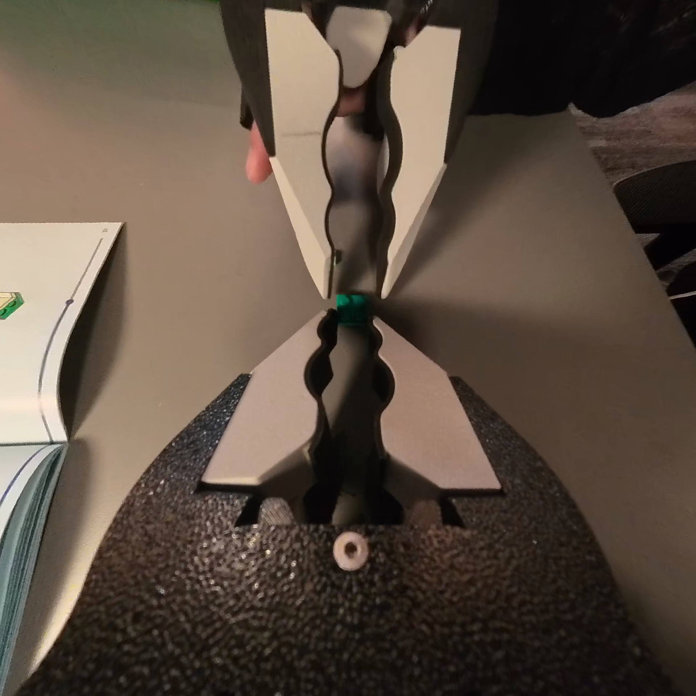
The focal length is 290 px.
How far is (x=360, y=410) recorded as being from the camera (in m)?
0.14

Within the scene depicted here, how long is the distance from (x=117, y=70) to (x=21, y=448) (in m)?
0.26

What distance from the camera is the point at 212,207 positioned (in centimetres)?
17.7

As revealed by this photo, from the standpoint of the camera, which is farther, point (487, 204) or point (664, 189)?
point (664, 189)

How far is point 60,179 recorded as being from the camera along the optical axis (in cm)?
17.8

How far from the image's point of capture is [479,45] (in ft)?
0.35

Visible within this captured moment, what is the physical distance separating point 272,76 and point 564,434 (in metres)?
0.20

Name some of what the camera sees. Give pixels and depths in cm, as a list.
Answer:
- small dark green brick (351, 310): 15.0 cm
- dark chair (659, 199): 31.9 cm
- open instruction booklet (41, 331): 13.2 cm

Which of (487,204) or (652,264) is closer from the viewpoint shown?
(487,204)

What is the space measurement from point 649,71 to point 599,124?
5.779ft

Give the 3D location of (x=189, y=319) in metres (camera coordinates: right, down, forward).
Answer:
(-0.083, -0.015, 0.153)

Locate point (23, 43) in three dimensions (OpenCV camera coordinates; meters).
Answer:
(-0.240, -0.225, 0.216)

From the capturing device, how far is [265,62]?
101mm

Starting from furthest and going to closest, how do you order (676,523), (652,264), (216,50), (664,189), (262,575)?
1. (652,264)
2. (664,189)
3. (216,50)
4. (676,523)
5. (262,575)

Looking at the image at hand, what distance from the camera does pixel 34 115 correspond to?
0.19 m

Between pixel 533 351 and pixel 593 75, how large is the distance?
0.705ft

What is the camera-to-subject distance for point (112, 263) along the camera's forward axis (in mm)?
162

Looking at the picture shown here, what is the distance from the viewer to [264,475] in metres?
0.07
